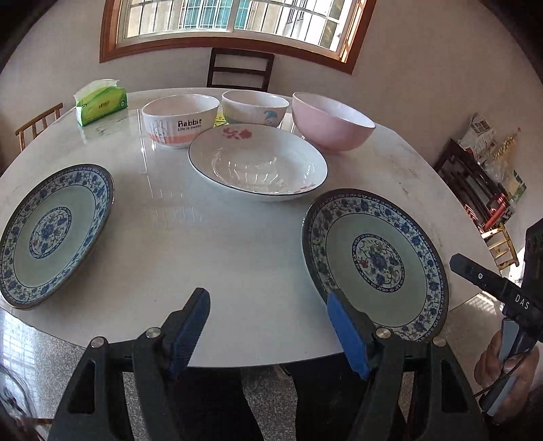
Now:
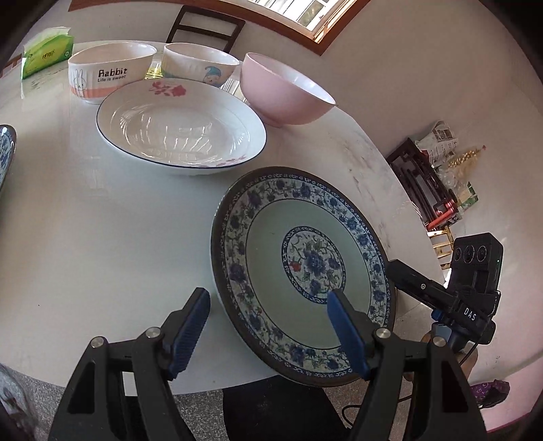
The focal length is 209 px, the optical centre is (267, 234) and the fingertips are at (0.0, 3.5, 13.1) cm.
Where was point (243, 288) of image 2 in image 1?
[328, 278]
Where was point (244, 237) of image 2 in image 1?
[324, 243]
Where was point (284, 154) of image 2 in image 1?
[342, 176]
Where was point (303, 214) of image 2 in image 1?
[365, 224]
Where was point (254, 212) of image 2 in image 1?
[328, 225]
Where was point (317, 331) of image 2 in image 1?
[385, 313]
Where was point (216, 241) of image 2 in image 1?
[306, 245]
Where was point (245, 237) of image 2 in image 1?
[324, 244]
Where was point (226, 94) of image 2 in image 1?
[286, 133]
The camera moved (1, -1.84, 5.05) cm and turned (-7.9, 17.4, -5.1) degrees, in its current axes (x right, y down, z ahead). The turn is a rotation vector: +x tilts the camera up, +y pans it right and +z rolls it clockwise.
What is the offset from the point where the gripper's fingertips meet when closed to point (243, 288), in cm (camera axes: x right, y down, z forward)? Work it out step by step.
In image 1: (328, 278)
Lens distortion: small
Corrected for the turn = (328, 278) rotated by (7.9, -17.4, 5.1) degrees = (260, 250)
Parallax in y = 250 - 288 = -38 px
Pixels from centre = 250 - 234 = 16 px
Depth = (focal length × move down - pixels from centre × move ahead) / parallax = (209 × (-1.84) - 16 × 5.05) / (-38) = (-384.56 - 80.8) / (-38) = -465.36 / (-38) = 12.2 cm
Right of the camera = (x - centre x) × depth / focal length = (243 - 267) × 12.2 / 209 = -1.4 cm
Down from the camera = (y - centre y) × depth / focal length = (288 - 234) × 12.2 / 209 = 3.2 cm
From the fingertips = (right, down, depth) - fingertips = (-1.4, 3.2, 12.2) - (0.0, 3.5, 13.1) = (-1.4, -0.3, -0.9) cm
Between the fingers? yes
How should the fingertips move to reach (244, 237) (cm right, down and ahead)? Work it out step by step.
In image 1: (324, 243)
Lens distortion: small
Corrected for the turn = (324, 243) rotated by (7.9, -17.4, 5.1) degrees = (260, 216)
Parallax in y = 216 - 237 = -21 px
Pixels from centre = 216 - 234 = -18 px
Depth = (focal length × move down - pixels from centre × move ahead) / parallax = (209 × (-1.84) - (-18) × 5.05) / (-21) = (-384.56 - (-90.9)) / (-21) = -293.66 / (-21) = 14.0 cm
Right of the camera = (x - centre x) × depth / focal length = (244 - 267) × 14.0 / 209 = -1.5 cm
Down from the camera = (y - centre y) × depth / focal length = (237 - 234) × 14.0 / 209 = 0.2 cm
From the fingertips = (right, down, depth) - fingertips = (-1.5, 0.2, 14.0) - (0.0, 3.5, 13.1) = (-1.5, -3.3, 0.9) cm
Between the fingers? no
